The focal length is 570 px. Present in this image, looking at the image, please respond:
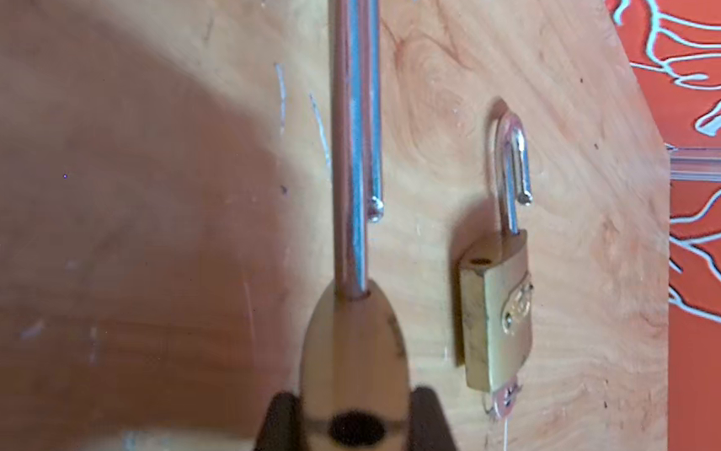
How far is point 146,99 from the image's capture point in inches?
3.79

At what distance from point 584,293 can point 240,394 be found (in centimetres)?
29.4

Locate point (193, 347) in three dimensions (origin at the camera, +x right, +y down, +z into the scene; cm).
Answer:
(-3.1, 2.0, 11.2)

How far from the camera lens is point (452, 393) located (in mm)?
213

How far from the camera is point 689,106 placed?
2.097 feet

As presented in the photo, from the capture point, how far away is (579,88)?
34.7 cm

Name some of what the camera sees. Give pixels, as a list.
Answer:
- long-shackle padlock (346, 364)

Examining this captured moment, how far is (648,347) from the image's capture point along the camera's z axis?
0.599 metres

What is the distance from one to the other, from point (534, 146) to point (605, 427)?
23.8 centimetres

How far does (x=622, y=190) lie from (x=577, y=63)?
16.7 cm

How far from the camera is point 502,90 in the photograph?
23.8 centimetres

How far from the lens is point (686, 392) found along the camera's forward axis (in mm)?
785

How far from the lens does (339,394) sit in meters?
0.087

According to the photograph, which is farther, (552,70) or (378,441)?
(552,70)

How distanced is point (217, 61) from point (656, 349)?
0.646 m

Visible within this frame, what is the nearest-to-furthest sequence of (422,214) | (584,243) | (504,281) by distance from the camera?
(422,214)
(504,281)
(584,243)

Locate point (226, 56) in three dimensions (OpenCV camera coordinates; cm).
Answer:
(-2.7, -3.2, 11.0)

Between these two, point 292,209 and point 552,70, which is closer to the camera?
point 292,209
